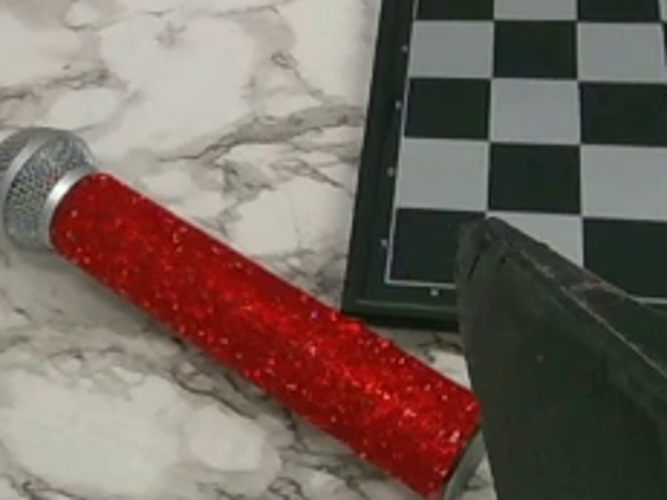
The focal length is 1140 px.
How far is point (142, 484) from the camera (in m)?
0.41
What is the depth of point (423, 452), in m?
0.37
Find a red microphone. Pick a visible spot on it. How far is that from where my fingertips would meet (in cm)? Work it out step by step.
Where the fingertips would meet: at (132, 246), depth ≈ 14.9 cm
Red microphone: at (246, 316), depth ≈ 41.2 cm
Ahead = object depth - fingertip depth = 41.2 - 14.9 = 26.3 cm
Right of the fingertips ≈ 3.0 cm
Down from the fingertips ≈ 5.9 cm
Straight-line distance = sqrt(ahead^2 + right^2 + down^2) = sqrt(26.3^2 + 3.0^2 + 5.9^2) = 27.1 cm
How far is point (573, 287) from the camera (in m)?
0.11
